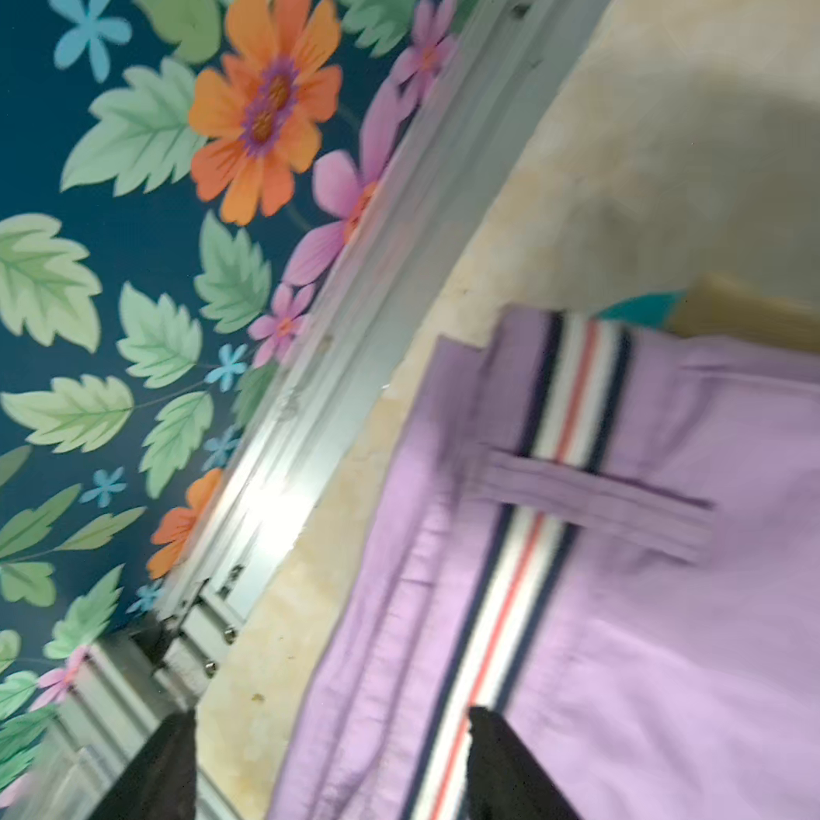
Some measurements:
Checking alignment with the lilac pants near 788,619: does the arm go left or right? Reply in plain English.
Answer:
right
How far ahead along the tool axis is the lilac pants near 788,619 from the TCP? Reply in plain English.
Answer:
Around 0.033 meters forward.
